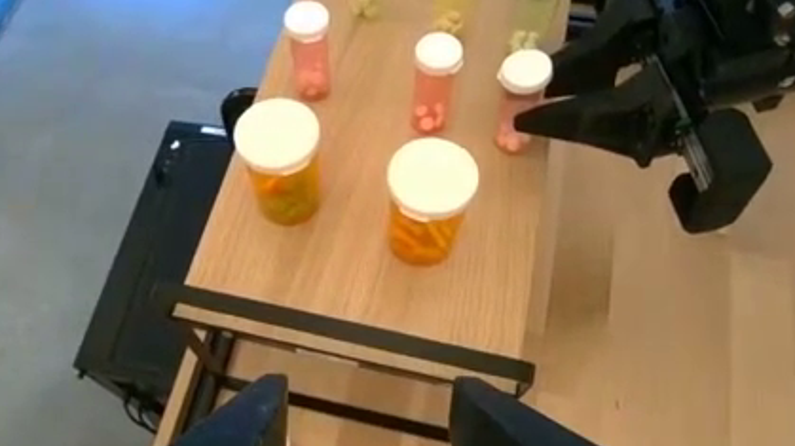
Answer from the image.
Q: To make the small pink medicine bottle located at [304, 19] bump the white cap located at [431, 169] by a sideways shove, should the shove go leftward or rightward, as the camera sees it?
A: Rightward.
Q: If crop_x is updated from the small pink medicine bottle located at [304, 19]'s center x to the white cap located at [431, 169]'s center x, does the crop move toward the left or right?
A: Right.
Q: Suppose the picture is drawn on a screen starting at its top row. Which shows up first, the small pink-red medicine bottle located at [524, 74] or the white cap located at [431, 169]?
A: The small pink-red medicine bottle.
